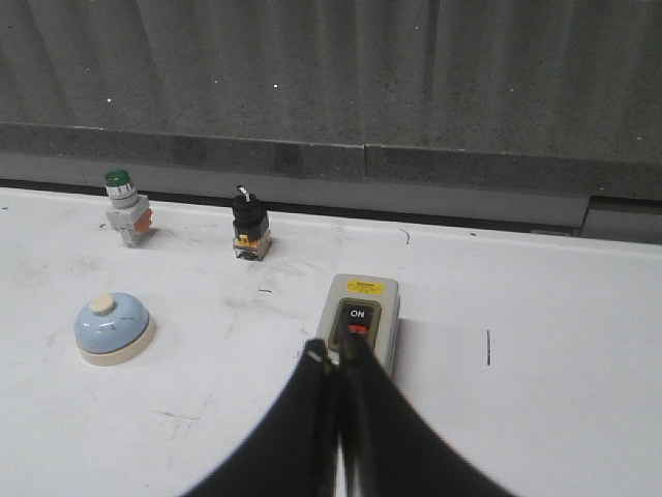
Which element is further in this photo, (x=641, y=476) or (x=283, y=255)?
(x=283, y=255)

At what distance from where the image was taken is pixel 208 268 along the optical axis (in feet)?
1.69

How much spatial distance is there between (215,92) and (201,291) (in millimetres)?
286

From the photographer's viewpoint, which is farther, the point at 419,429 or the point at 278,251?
the point at 278,251

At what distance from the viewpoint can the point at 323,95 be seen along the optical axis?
0.62 meters

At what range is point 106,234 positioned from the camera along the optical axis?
0.57 m

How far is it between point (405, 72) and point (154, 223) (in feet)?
1.22

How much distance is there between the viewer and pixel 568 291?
1.527 ft

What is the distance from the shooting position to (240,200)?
1.616 feet

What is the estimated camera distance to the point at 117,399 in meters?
0.40

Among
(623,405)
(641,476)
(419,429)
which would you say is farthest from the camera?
(623,405)

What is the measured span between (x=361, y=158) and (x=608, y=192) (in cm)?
23.5

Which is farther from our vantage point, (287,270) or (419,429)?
(287,270)

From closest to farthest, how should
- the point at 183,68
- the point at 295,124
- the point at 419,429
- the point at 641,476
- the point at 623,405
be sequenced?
the point at 419,429 → the point at 641,476 → the point at 623,405 → the point at 295,124 → the point at 183,68

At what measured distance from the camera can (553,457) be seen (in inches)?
13.50

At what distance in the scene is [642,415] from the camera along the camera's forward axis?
363mm

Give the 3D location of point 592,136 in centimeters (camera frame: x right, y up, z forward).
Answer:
(25.9, 9.8, 50.3)

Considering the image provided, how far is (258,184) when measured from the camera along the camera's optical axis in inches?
23.39

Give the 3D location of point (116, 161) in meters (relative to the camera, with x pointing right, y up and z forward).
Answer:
(-0.247, 0.088, 0.598)

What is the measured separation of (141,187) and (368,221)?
0.28 meters

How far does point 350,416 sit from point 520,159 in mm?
448

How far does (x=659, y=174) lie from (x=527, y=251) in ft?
0.43

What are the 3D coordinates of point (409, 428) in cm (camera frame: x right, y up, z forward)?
(1.2, -2.8, 7.5)
